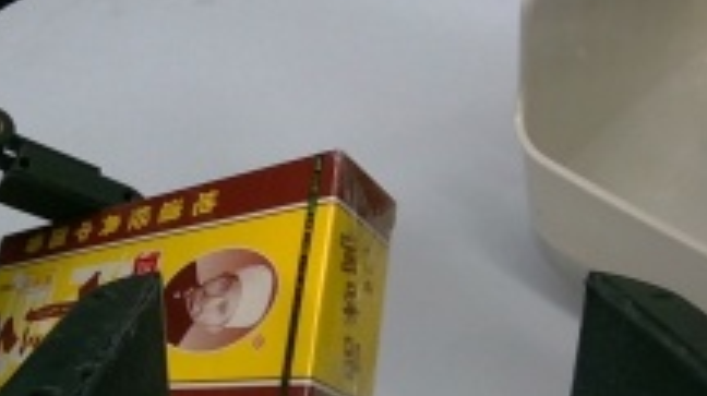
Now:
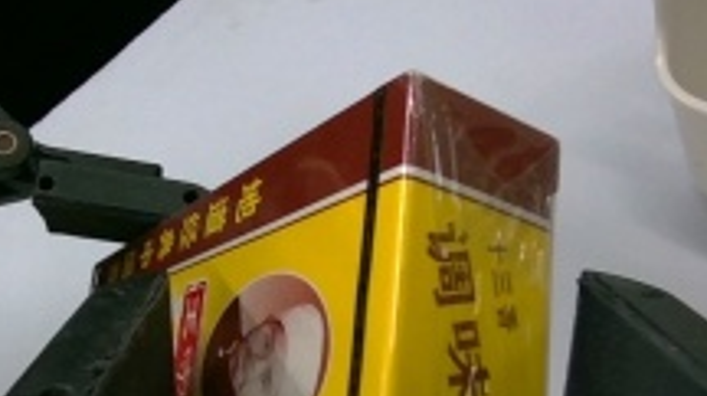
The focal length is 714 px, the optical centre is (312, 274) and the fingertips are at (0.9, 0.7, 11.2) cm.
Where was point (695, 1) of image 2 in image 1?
[550, 73]
